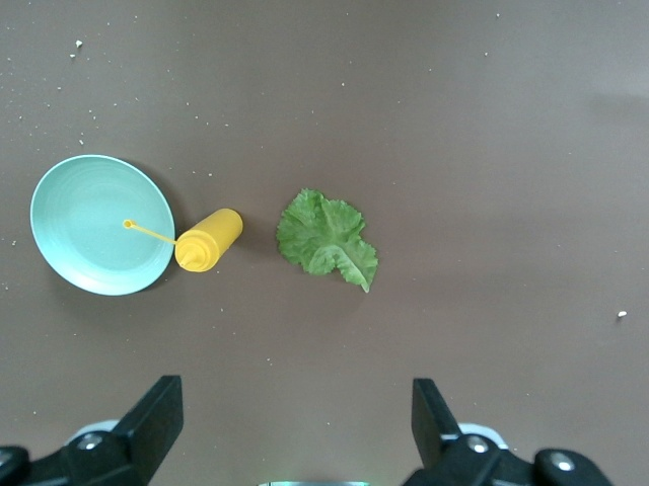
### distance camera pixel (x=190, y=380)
62.9 centimetres

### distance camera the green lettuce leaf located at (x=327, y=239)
55.6 centimetres

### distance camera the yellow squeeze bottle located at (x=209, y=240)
42.1 centimetres

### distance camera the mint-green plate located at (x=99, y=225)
55.9 centimetres

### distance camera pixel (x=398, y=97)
51.3 centimetres

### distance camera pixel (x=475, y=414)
64.0 centimetres

